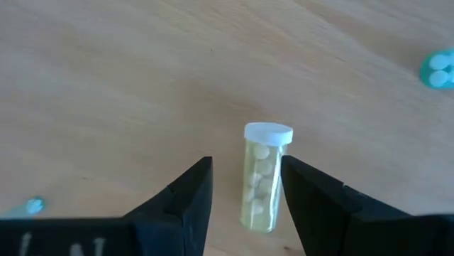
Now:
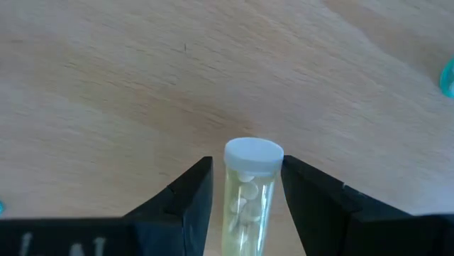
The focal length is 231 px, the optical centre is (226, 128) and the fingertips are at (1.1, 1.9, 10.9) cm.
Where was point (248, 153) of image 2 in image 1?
[263, 133]
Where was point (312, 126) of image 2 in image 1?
[315, 113]
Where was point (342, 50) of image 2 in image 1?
[336, 51]
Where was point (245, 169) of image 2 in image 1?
[262, 146]
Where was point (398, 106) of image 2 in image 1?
[387, 96]
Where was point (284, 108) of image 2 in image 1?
[292, 98]
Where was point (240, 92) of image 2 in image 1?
[256, 85]
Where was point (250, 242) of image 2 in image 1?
[264, 213]
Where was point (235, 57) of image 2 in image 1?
[250, 57]
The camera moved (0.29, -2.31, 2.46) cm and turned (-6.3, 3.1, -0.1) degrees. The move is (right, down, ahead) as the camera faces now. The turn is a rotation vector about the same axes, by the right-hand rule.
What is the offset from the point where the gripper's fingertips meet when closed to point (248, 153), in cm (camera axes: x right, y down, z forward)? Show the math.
Same point in image 1: (263, 133)
Lens distortion: small
With the camera's turn undone = (263, 133) rotated by (6.3, -3.1, 0.1) degrees = (250, 108)
Shift in y = 108 − 153 = -45 px
Pixels from centre = 108 − 128 = -20 px
Depth = (focal length × move down − pixels from centre × move ahead) / shift = (231 × (-2.31) − (-20) × 2.46) / (-45) = (-533.61 − (-49.2)) / (-45) = -484.41 / (-45) = 10.8 cm
Right of the camera = (x − centre x) × depth / focal length = (248 − 226) × 10.8 / 231 = 1.0 cm
Down from the camera = (y − centre y) × depth / focal length = (153 − 128) × 10.8 / 231 = 1.2 cm
From the fingertips = (right, down, depth) − fingertips = (1.0, 1.2, 10.8) − (1.1, 1.9, 10.9) = (-0.1, -0.7, -0.1) cm
Would closing now pinch that exact spot? yes
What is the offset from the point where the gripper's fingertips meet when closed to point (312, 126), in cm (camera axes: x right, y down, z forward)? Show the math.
Same point in image 1: (315, 113)
Lens distortion: small
With the camera's turn undone = (315, 113) rotated by (6.3, -3.1, 0.1) degrees = (302, 88)
Shift in y = 88 − 126 = -38 px
Pixels from centre = 88 − 128 = -40 px
Depth = (focal length × move down − pixels from centre × move ahead) / shift = (231 × (-2.31) − (-40) × 2.46) / (-38) = (-533.61 − (-98.4)) / (-38) = -435.21 / (-38) = 11.5 cm
Right of the camera = (x − centre x) × depth / focal length = (312 − 226) × 11.5 / 231 = 4.3 cm
Down from the camera = (y − centre y) × depth / focal length = (126 − 128) × 11.5 / 231 = -0.1 cm
From the fingertips = (right, down, depth) − fingertips = (4.3, -0.1, 11.5) − (1.1, 1.9, 10.9) = (3.2, -2.0, 0.6) cm
Would closing now pinch that exact spot? maybe
